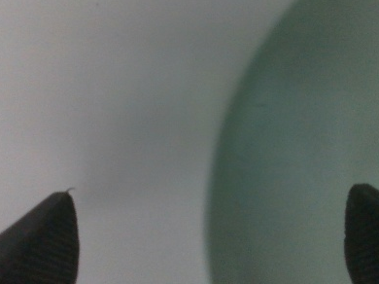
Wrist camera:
Per the end effector's camera, does it need to go up or down to point at the bowl at [372, 100]?
=> Up.
Along the gripper's pointing direction, would the bowl at [372, 100] lie beyond a 24 mm advance?
=> Yep.
Check whether the bowl at [372, 100] lies right of the TCP.
=> Yep.
